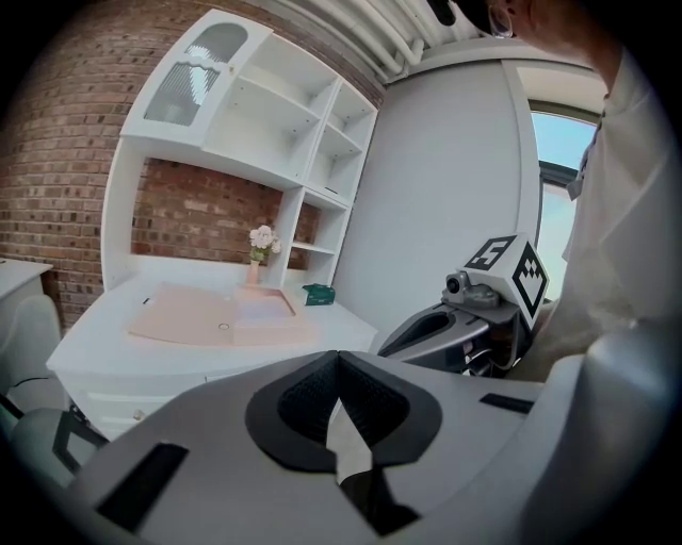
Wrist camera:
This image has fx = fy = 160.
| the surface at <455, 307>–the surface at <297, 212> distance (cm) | 65.0 |
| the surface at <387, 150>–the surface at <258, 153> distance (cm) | 97.0 |
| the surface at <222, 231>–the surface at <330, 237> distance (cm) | 58.5 |
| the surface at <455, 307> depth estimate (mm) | 160 |
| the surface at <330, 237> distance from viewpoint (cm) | 88.5 |
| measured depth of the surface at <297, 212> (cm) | 64.8 |
